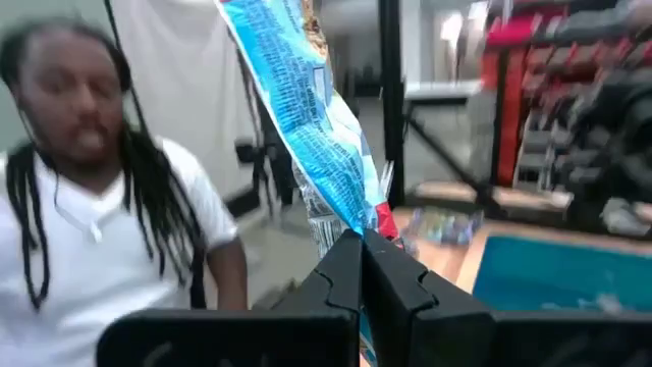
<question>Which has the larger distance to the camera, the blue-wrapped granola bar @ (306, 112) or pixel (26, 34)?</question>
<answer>Pixel (26, 34)</answer>
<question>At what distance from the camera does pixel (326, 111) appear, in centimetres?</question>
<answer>About 10.9 centimetres</answer>
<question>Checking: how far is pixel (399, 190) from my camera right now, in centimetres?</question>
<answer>About 74.0 centimetres</answer>
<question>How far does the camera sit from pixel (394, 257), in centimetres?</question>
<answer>About 8.2 centimetres</answer>
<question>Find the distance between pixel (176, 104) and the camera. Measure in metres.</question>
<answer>About 1.832 metres</answer>
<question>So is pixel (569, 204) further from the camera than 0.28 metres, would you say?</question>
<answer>Yes</answer>
